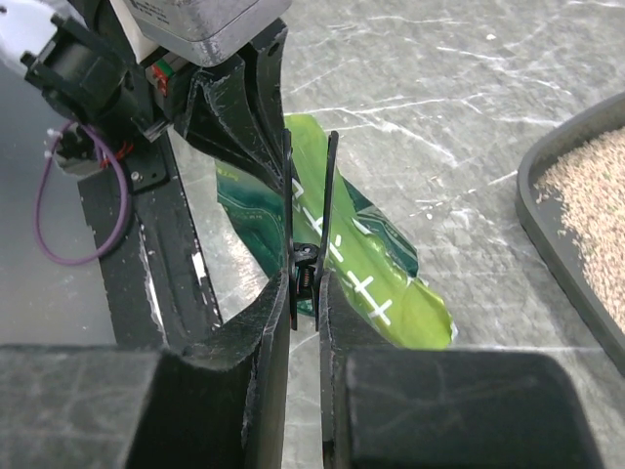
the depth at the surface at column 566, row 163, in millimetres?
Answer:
422 mm
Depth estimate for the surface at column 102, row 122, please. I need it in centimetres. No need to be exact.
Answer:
45 cm
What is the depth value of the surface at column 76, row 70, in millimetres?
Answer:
371 mm
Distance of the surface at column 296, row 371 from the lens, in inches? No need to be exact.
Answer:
16 in
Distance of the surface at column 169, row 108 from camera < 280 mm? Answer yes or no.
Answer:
yes
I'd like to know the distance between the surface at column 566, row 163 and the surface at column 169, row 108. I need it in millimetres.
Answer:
418 mm
